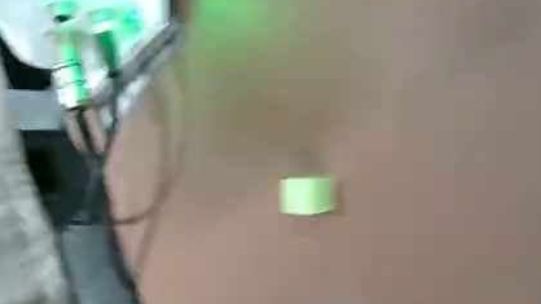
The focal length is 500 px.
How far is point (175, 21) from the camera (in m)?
0.390
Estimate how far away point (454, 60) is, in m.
0.242
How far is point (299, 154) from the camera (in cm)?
32.5
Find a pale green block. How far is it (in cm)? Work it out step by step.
Pixel: (303, 194)
Edges: (308, 177), (308, 215)
Size in the image = 215 - 177 = 38 px
Physical size ≈ 2.4 cm
Distance from the camera = focal length · physical size / size in the image = 500 · 2.4 / 38 = 31.6 cm
